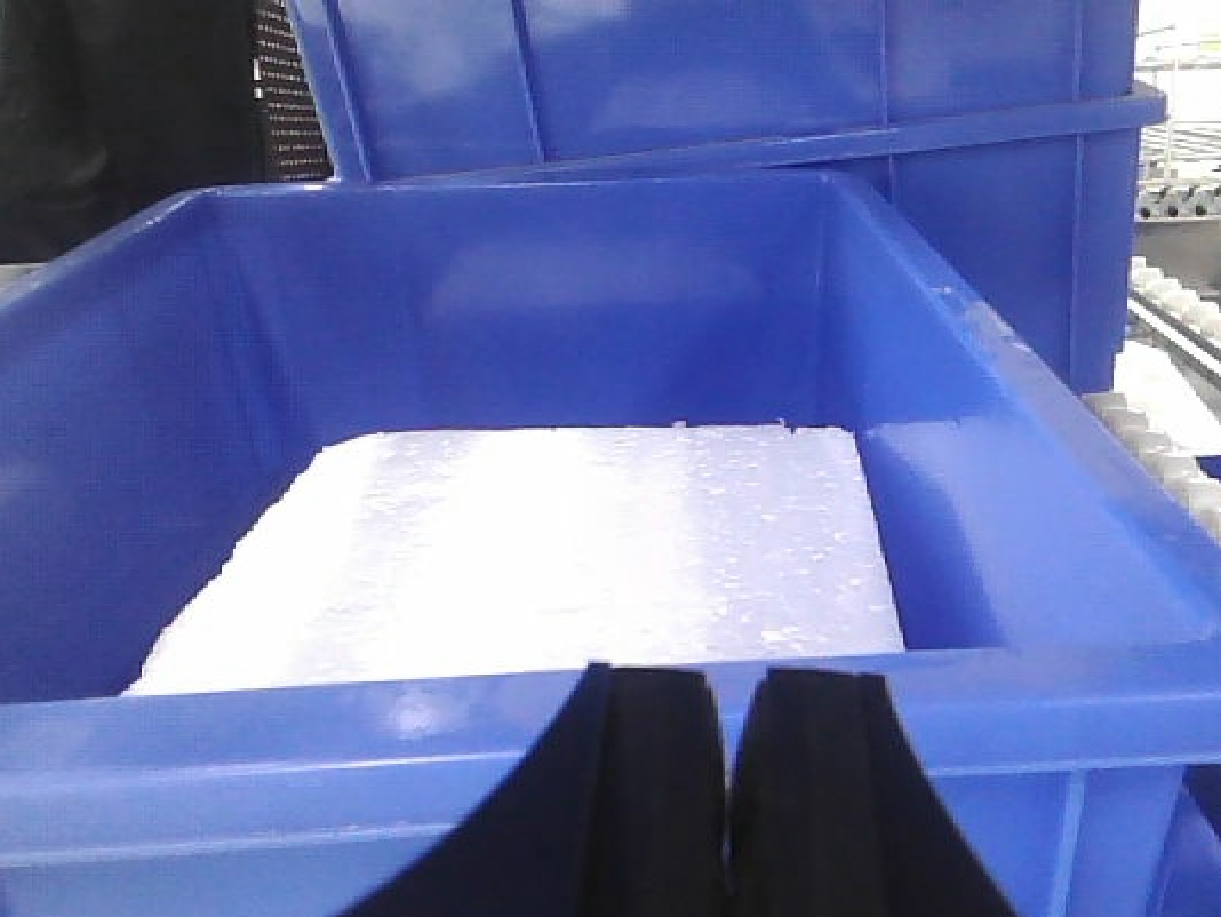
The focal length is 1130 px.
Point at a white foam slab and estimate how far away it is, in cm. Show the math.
Pixel: (428, 554)
Endpoints: (225, 566), (875, 529)
Size in pixels = √((875 − 225)² + (566 − 529)²) = 651 px
Actual size ≈ 24.8 cm
Depth = focal length × actual size / size in pixels = 1130 × 24.8 / 651 = 43.0 cm
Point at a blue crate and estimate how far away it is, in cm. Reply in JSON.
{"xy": [1164, 664], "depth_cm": 18.8}
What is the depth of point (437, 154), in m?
0.609
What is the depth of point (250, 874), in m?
0.197
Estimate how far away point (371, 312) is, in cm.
62.0
